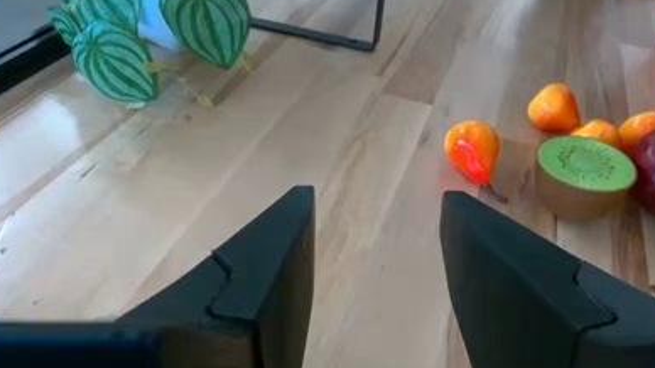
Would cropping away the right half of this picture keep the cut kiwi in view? no
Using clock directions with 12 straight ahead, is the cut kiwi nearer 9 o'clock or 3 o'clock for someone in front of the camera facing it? 9 o'clock
